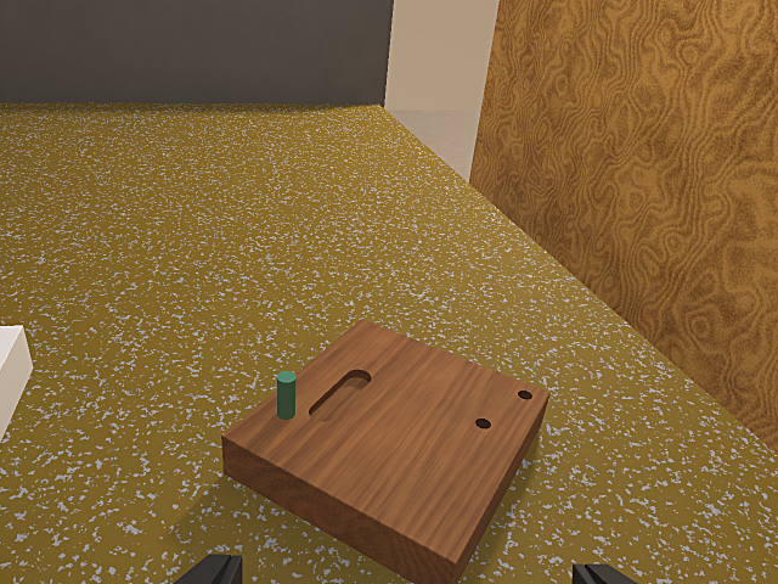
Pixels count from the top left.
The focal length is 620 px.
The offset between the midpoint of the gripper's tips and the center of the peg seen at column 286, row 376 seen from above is 223 mm.
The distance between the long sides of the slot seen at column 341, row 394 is 18 mm.
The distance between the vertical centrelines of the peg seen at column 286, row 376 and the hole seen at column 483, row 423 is 128 mm.
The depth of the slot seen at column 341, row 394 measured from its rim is 7 mm.
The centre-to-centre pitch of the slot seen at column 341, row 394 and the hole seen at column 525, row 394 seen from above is 128 mm.
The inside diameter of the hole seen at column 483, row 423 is 10 mm.
